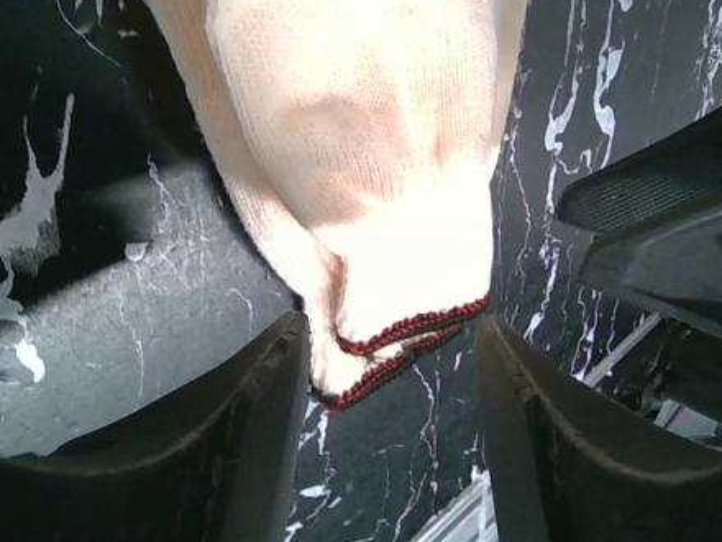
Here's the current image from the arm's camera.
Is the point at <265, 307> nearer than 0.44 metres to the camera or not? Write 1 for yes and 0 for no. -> 1
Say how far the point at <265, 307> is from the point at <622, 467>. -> 14 centimetres
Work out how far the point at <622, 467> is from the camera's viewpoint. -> 6 centimetres
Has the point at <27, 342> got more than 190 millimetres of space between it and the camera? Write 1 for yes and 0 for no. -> 0
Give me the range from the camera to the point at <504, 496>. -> 10 centimetres
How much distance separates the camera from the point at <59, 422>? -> 16 centimetres
